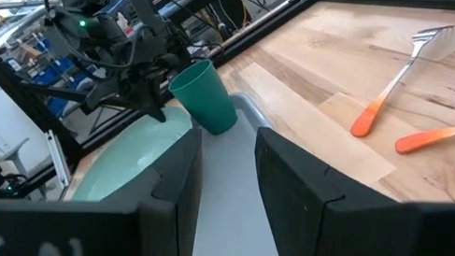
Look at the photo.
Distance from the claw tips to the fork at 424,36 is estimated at 41.8 cm.
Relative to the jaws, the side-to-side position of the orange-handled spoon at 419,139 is 18.8 cm to the right.
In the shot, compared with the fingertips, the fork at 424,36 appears higher.
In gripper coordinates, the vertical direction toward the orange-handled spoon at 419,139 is down.
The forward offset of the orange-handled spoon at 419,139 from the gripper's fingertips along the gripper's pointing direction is 14.3 cm.
